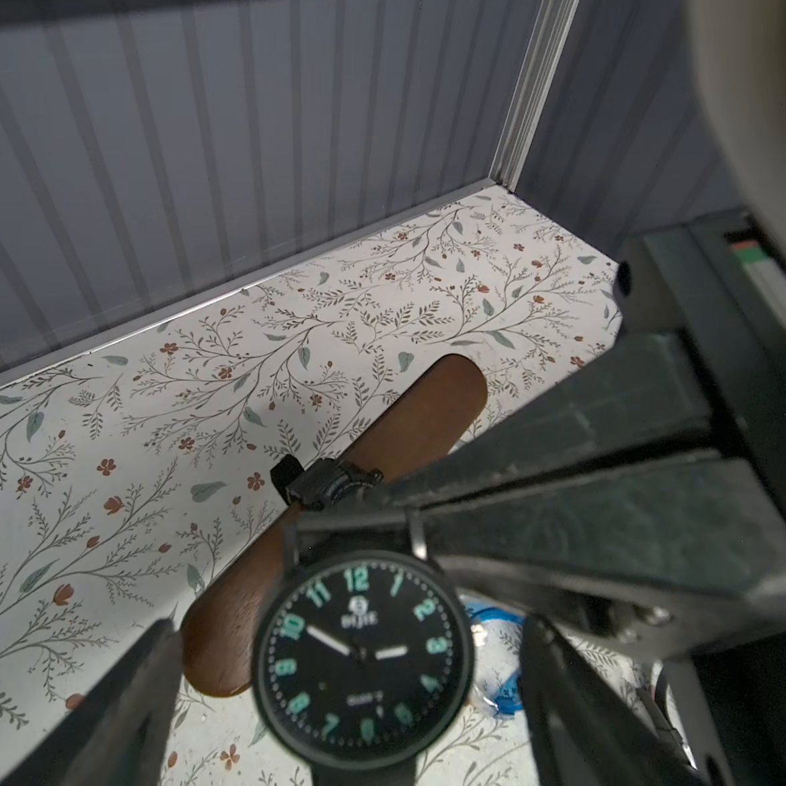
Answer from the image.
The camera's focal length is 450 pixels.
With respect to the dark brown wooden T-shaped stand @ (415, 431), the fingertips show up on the left side of the frame.
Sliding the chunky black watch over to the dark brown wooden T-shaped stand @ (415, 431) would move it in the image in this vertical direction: up.
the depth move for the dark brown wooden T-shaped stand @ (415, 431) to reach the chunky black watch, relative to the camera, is closer
